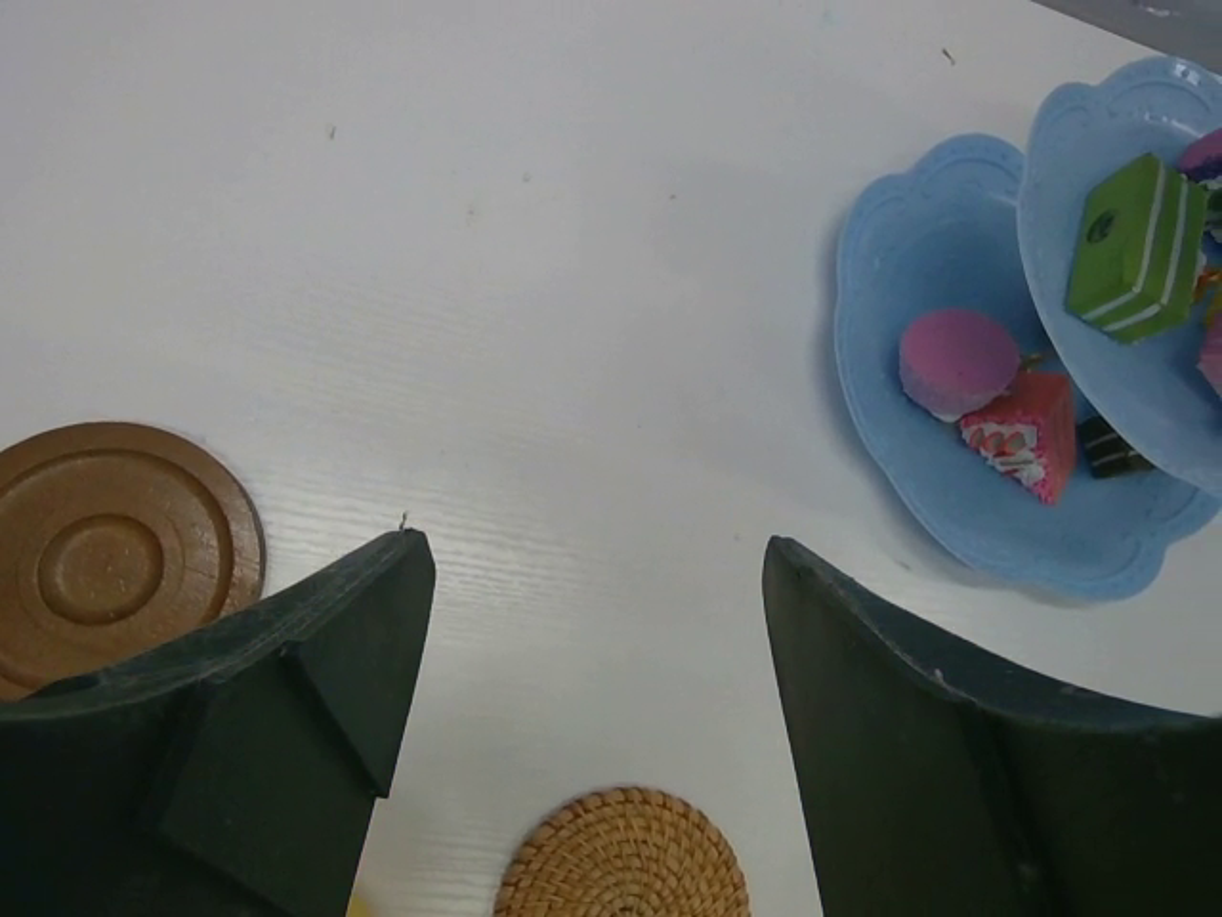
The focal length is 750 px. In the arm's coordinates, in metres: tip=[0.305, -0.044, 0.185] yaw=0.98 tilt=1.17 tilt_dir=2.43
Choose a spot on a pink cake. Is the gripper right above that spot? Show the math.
Pink cake: at (957, 354)
Spot straight below the gripper: (498, 607)
Gap right in the picture ≈ 0.212 m
Gap up in the picture ≈ 0.125 m
Picture right, in the arm's axes = (cos(yaw), sin(yaw)) = (cos(0.98), sin(0.98)) = (0.557, 0.830)
Picture up, in the arm's axes = (-sin(yaw), cos(yaw)) = (-0.830, 0.557)
Move = gap right × picture right + gap up × picture up = 0.212 × (0.557, 0.830) + 0.125 × (-0.830, 0.557) = (0.014, 0.246) m
Target = tip + move = (0.305, -0.044) + (0.014, 0.246) = (0.319, 0.202) m
Distance to move = √(0.014² + 0.246²) = 0.246 m
Lined up (within 0.02 m)? 0.246 ≥ 0.02, so no
